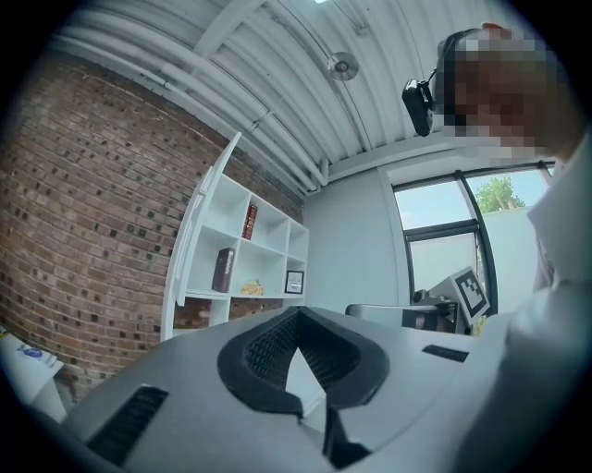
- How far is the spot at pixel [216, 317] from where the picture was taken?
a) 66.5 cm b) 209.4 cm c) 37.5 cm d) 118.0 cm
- a
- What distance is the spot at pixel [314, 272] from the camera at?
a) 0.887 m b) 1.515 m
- b
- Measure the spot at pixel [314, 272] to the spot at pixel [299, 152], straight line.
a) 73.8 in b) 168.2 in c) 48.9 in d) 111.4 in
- c
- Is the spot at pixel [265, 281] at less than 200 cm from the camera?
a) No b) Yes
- b
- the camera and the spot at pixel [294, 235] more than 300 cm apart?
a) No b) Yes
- a
